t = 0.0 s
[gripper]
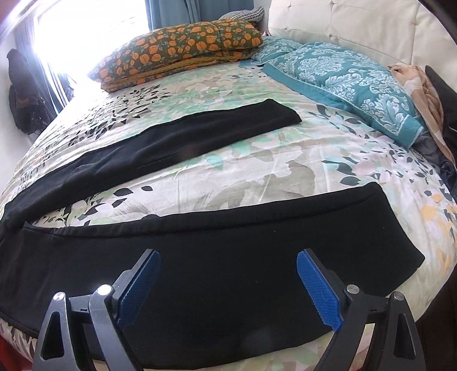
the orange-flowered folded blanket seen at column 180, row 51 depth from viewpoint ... 72.6 cm
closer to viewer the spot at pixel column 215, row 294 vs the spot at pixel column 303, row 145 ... The spot at pixel column 215, row 294
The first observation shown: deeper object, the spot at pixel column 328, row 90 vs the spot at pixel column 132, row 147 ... The spot at pixel column 328, row 90
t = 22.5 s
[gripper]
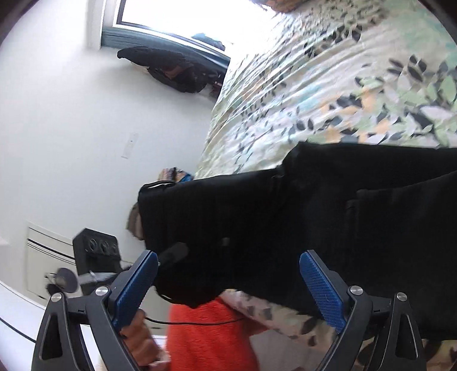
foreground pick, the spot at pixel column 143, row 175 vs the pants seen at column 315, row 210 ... The pants seen at column 315, row 210
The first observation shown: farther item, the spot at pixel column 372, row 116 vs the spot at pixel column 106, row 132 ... The spot at pixel column 106, row 132
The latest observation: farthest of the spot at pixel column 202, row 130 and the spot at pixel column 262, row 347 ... The spot at pixel column 202, row 130
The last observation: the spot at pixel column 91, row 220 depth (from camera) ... 151.9 cm
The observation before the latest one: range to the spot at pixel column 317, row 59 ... 46.8 cm
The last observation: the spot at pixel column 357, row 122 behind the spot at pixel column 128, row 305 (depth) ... 14.8 cm
